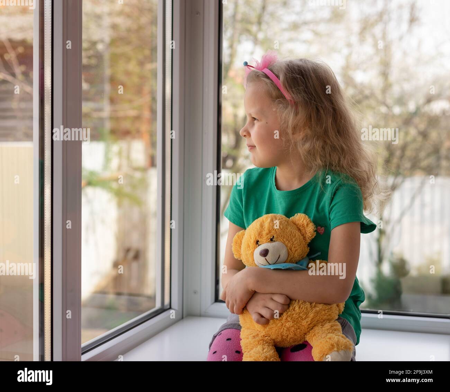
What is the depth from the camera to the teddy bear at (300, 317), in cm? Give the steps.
Edge pixels: (276, 214), (276, 361)
Actual size parallel to the image plane ≈ 31.4 cm
Size in pixels = 361 - 214 = 147 px
Focal length ≈ 420 px
Distance from the camera = focal length · actual size / size in pixels = 420 · 31.4 / 147 = 89.7 cm
